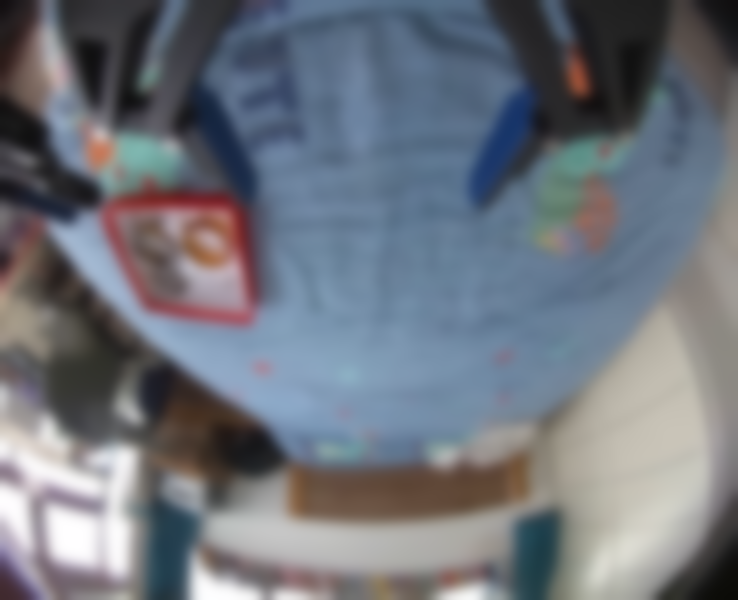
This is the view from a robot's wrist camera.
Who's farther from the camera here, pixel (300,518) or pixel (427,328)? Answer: pixel (300,518)
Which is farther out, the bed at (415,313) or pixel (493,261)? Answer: bed at (415,313)
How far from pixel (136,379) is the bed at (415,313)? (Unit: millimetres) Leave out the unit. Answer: 2027
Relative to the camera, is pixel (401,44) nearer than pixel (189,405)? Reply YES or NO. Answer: YES
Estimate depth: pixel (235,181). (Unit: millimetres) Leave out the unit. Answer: 89
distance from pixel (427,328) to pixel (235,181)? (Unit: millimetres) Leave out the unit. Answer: 429
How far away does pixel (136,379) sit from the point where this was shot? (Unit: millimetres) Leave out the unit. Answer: 1441
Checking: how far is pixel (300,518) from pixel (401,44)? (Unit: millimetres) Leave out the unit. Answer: 2097
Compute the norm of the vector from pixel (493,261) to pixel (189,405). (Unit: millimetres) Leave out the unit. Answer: 1985
